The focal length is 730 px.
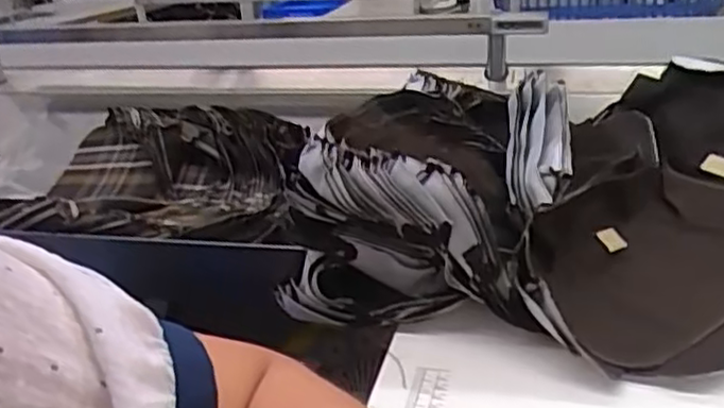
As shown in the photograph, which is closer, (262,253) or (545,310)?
(545,310)

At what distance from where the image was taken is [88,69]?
1.12m

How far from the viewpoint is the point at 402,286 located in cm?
54.6

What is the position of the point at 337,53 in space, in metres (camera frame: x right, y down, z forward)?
(-0.035, -0.213, 1.033)

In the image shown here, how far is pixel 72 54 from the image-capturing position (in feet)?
3.72

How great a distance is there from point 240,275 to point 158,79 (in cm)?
52.4

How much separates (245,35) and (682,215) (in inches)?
26.81

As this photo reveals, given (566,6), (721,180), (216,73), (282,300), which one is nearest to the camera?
(282,300)

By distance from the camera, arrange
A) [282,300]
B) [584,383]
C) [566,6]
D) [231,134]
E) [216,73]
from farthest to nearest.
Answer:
[566,6], [216,73], [231,134], [282,300], [584,383]

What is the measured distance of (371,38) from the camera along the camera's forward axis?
100.3cm

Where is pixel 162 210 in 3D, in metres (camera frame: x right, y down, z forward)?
(-0.209, 0.007, 0.762)

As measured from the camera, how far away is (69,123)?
3.718 ft

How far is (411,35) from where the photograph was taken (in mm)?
987

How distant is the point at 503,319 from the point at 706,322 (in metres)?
0.14

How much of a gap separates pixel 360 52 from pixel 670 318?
2.061 feet

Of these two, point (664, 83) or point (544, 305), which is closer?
point (544, 305)

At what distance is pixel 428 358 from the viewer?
48.8 centimetres

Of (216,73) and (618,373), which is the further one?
(216,73)

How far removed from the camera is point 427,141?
0.65m

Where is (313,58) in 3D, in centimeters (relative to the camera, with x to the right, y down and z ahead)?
(-6.9, -20.6, 103.5)

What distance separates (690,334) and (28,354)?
40.8 centimetres

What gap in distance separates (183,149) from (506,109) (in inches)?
14.71

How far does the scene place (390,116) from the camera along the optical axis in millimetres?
665
